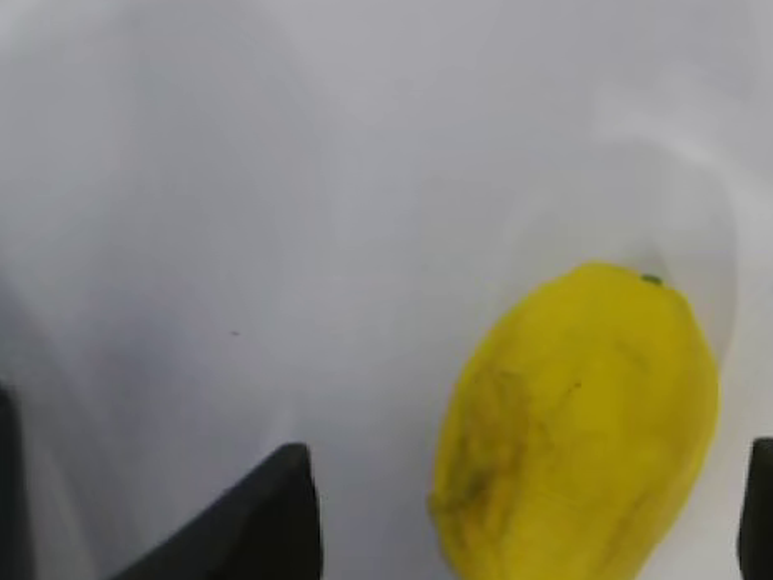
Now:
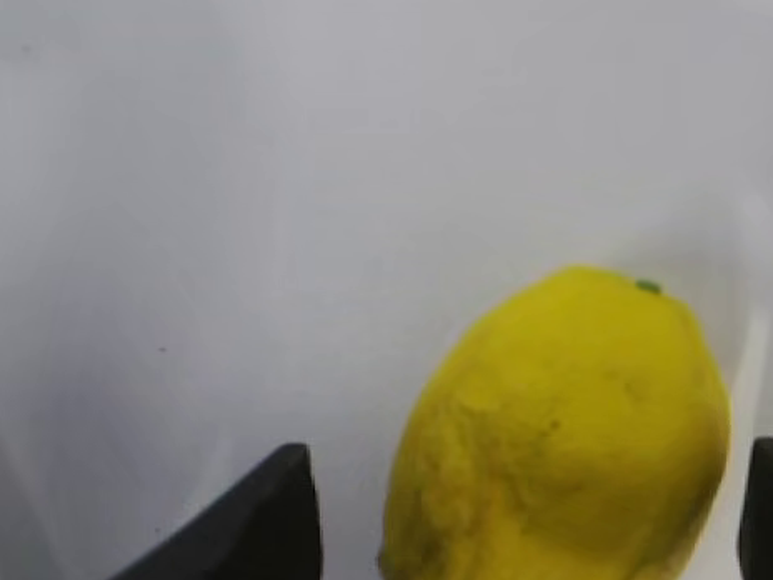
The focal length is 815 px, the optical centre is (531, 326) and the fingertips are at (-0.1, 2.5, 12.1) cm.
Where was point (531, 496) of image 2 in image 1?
[558, 441]
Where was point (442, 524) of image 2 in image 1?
[484, 465]
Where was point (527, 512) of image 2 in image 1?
[555, 453]
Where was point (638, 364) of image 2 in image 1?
[644, 338]
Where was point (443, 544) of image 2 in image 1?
[486, 481]
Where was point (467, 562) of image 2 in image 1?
[506, 494]
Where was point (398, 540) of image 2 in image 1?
[446, 481]
